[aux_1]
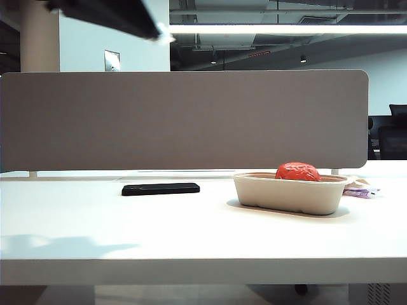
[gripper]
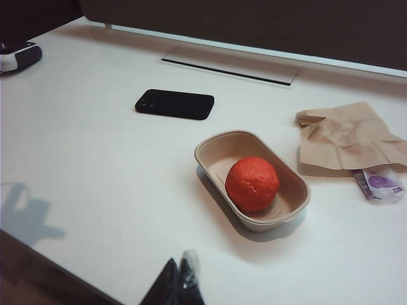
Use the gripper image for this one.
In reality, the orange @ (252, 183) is 0.07 meters wide.
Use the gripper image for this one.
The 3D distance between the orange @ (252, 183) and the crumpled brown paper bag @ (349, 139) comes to 0.22 meters.
